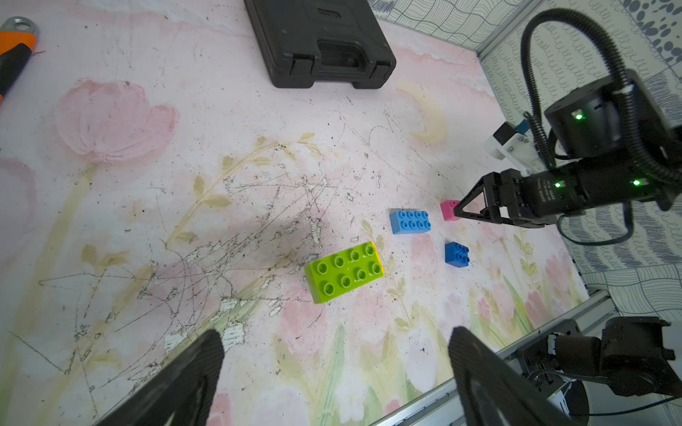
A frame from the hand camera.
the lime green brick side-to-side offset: right: 9 millimeters
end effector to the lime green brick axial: 97 millimeters
